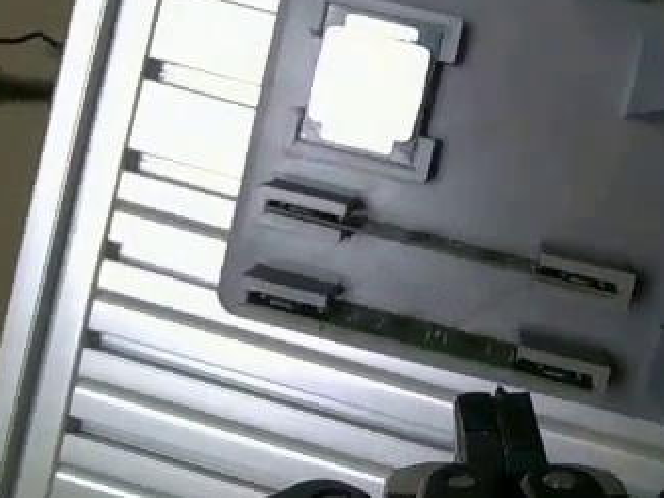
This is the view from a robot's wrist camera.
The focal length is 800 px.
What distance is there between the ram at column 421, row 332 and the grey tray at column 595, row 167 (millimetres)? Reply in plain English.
They're about 94 millimetres apart.
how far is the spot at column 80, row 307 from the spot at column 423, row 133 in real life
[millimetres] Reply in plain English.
approx 168 millimetres
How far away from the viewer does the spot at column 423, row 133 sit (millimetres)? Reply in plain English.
Maybe 313 millimetres.
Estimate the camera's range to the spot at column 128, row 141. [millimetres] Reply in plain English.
350 millimetres or so.
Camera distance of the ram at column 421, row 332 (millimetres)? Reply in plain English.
The camera is 316 millimetres from the ram at column 421, row 332.
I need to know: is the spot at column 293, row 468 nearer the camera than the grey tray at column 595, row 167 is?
No.
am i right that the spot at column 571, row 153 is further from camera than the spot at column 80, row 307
No.
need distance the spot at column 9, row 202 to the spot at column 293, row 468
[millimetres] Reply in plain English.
It's about 1058 millimetres.
